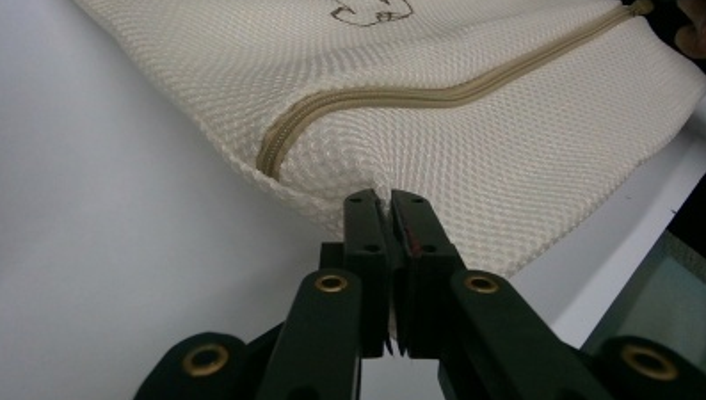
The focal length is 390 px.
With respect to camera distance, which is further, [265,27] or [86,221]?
[265,27]

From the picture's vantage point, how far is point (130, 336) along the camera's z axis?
12.7 centimetres

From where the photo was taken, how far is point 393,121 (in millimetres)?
164

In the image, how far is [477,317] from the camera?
62 millimetres

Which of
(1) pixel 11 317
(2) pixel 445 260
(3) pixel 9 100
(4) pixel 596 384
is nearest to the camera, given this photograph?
(4) pixel 596 384

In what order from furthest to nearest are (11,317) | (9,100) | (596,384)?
(9,100) → (11,317) → (596,384)

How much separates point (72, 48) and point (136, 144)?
0.077 m

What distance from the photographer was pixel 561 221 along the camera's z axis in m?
0.166

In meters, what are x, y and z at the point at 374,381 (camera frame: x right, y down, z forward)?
(0.008, 0.065, 0.137)

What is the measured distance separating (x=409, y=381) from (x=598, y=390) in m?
0.103

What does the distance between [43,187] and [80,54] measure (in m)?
0.089

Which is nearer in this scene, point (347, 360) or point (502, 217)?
point (347, 360)

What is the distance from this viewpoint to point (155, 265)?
14.3 centimetres

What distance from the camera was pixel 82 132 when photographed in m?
0.170

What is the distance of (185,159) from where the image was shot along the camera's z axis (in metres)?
0.176

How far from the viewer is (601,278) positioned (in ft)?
0.649

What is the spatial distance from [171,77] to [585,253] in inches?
8.85

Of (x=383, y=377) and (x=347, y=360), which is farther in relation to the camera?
(x=383, y=377)

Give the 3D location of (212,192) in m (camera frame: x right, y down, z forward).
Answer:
(-0.062, -0.003, 0.169)

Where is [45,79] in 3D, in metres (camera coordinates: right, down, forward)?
(-0.148, -0.058, 0.182)

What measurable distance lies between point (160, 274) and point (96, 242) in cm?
2.7

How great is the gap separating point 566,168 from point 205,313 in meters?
0.173

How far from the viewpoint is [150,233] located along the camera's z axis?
150mm
